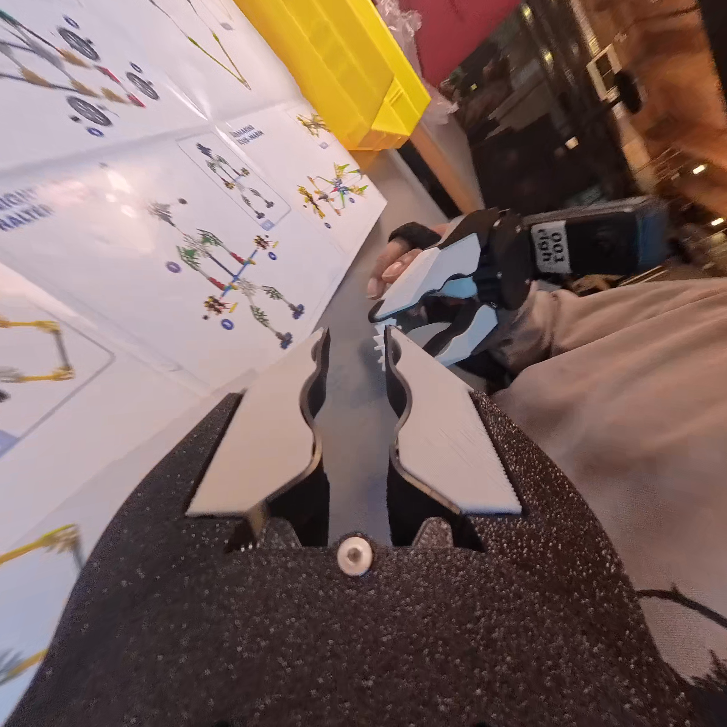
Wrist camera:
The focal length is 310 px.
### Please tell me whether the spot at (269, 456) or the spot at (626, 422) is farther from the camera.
spot at (626, 422)

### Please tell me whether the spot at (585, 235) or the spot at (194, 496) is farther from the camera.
spot at (585, 235)

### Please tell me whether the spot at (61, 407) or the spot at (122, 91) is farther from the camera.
spot at (122, 91)

